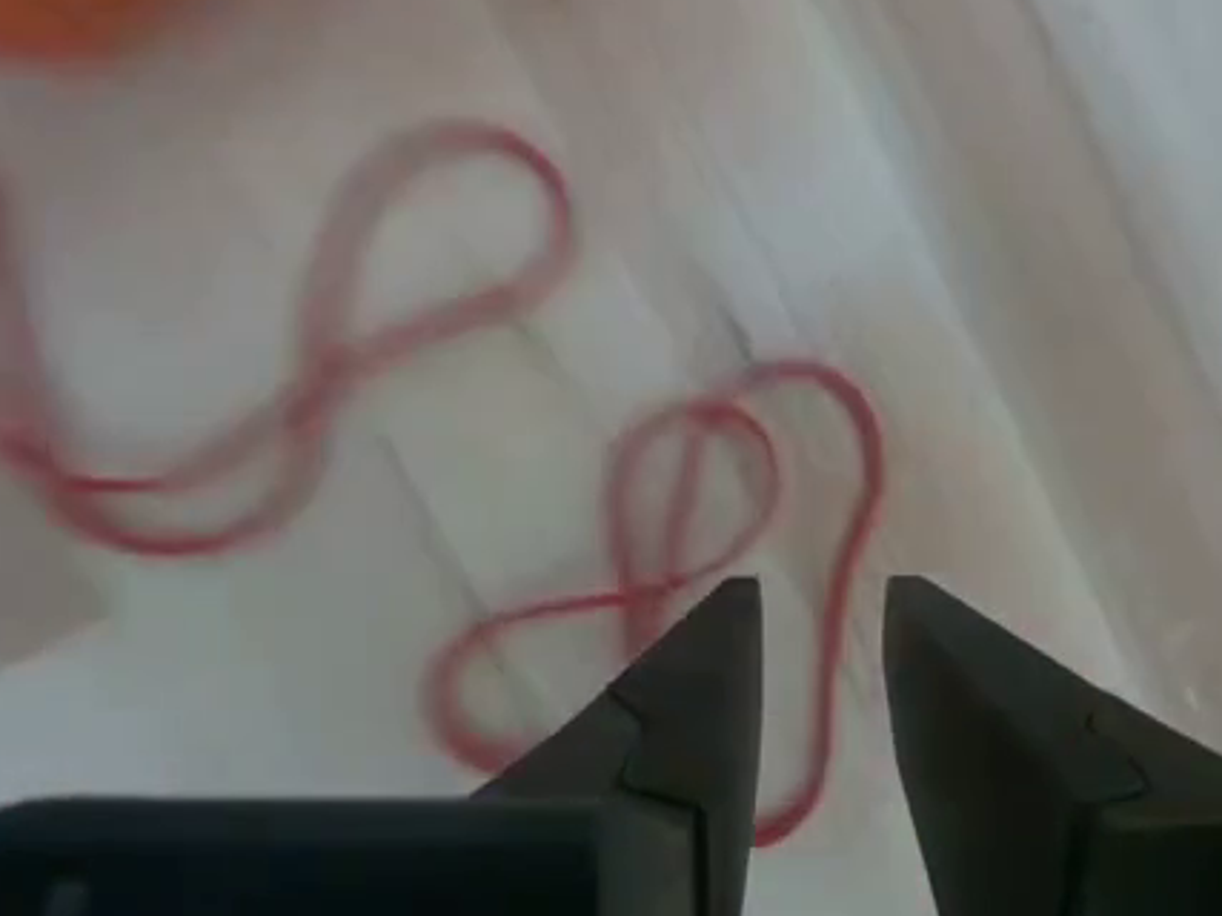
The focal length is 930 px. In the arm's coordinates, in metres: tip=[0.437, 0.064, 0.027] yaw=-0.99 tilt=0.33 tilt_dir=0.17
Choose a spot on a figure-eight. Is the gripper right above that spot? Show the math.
Figure-eight: pixel (673, 576)
Going straight down, the gripper lands at: (774, 554)
Error right in the image ≈ -0.015 m
Error up in the image ≈ -0.003 m
Image right, in the arm's axes = (cos(yaw), sin(yaw)) = (cos(-0.99), sin(-0.99)) = (0.549, -0.836)
Image up, in the arm's axes = (-sin(yaw), cos(yaw)) = (0.836, 0.549)
Move = error right * image right + error up * image up = -0.015 * (0.549, -0.836) + (-0.003) * (0.836, 0.549) = (-0.011, 0.011) m
Target = tip + move = (0.437, 0.064) + (-0.011, 0.011) = (0.426, 0.075) m
Length of the move = sqrt((-0.011)^2 + 0.011^2) = 0.016 m
Lined up (within 0.02 m)? 0.016 < 0.02, so yes
